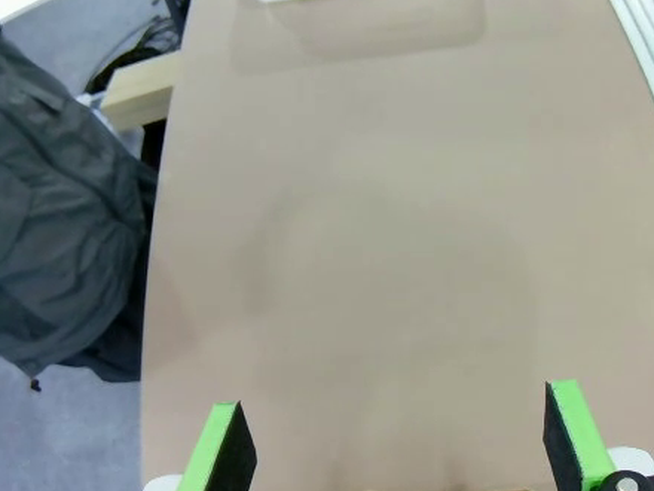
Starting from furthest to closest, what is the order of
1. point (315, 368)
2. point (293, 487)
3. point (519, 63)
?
point (519, 63) > point (315, 368) > point (293, 487)

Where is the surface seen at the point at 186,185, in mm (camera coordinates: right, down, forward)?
(-167, -71, 624)

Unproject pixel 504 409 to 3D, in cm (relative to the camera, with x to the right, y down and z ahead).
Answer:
(15.7, 14.8, 45.0)

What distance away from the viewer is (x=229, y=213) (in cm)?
59.4

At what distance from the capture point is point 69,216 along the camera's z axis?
593mm

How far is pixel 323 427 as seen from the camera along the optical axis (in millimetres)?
481

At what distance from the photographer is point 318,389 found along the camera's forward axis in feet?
1.628

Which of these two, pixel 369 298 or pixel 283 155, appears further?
pixel 283 155

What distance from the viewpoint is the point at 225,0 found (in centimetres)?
74.9

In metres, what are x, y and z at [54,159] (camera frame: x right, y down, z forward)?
(-0.330, -0.102, 0.590)

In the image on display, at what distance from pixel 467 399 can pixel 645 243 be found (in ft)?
0.793

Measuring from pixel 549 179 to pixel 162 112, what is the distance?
1470mm

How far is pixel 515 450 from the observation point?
1.422 feet

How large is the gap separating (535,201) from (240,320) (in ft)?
1.068

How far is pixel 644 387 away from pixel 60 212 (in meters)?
0.646

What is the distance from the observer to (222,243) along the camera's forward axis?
0.581m

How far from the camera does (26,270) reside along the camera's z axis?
1.799 ft

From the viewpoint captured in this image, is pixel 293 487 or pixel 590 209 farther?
pixel 590 209

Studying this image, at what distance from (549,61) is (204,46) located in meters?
0.462

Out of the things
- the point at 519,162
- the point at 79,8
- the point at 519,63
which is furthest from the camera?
the point at 79,8

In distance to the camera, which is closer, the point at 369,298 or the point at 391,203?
the point at 369,298

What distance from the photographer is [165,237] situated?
1.973ft

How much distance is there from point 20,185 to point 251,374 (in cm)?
32.9
